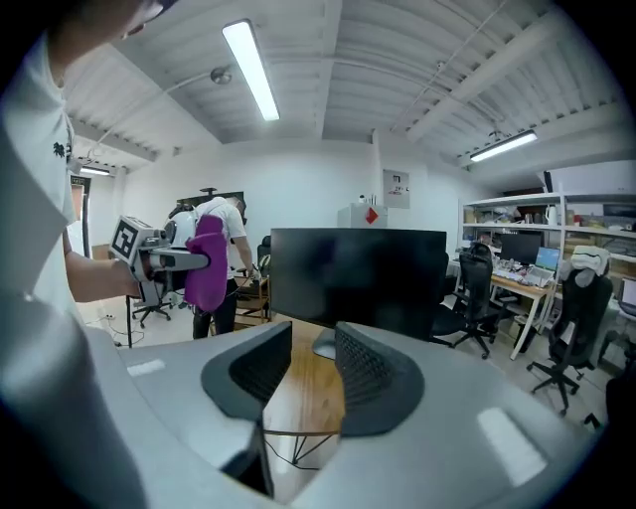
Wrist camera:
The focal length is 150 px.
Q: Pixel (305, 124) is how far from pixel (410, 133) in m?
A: About 1.53 m.
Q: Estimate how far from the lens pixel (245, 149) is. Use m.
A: About 1.88 m.
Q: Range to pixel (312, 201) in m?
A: About 2.06 m.
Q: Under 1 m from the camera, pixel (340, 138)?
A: Nope.
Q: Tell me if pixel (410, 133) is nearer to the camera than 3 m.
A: Yep.
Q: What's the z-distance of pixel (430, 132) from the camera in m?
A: About 1.59 m.
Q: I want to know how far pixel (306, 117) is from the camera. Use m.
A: About 1.57 m.
